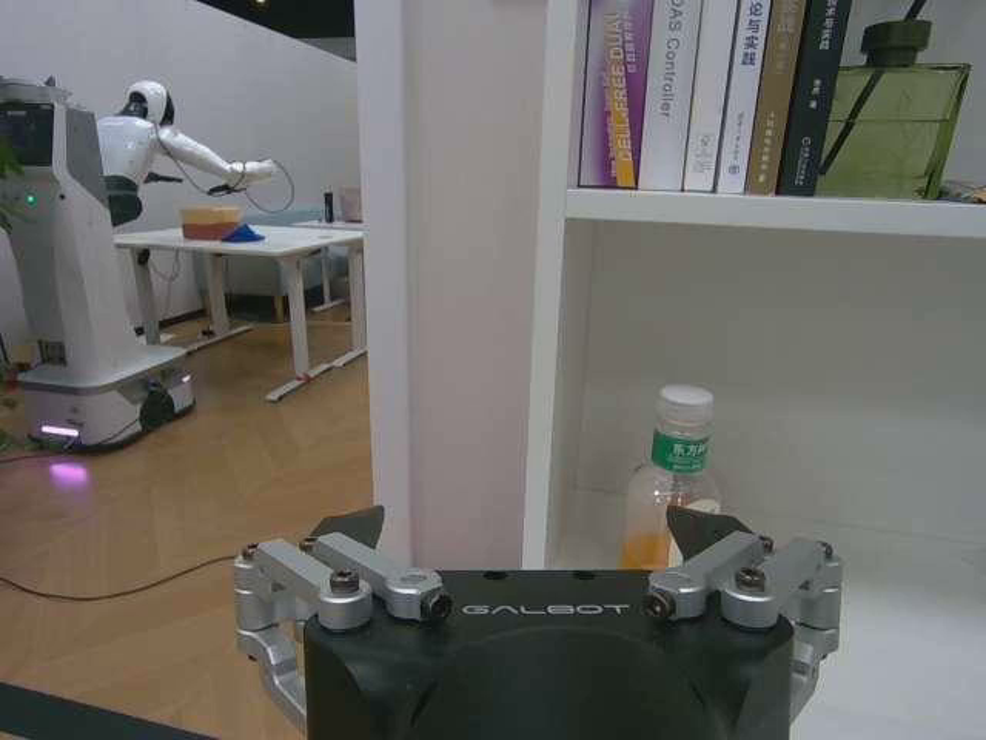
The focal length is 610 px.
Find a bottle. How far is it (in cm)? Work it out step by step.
Position in the image: (675, 478)
Opposite edges: (631, 474), (714, 481)
Span in pixels = √((714 − 631)² + (481 − 474)²) = 83 px
True span ≈ 6.2 cm
Distance = focal length × true span ÷ span in pixels = 610 × 6.2 ÷ 83 = 45.6 cm
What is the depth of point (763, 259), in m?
0.597
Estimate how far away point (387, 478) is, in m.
0.774
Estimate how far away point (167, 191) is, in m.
3.527
